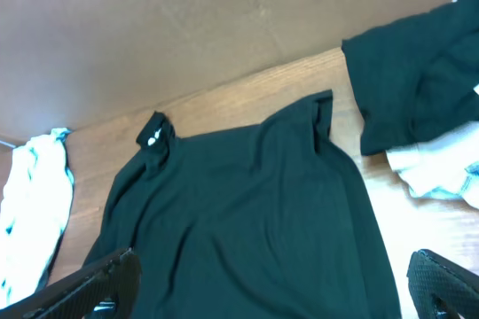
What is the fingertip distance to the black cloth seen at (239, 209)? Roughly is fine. 43 centimeters
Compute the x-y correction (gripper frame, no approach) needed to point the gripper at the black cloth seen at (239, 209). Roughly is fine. 6 centimeters left and 23 centimeters down
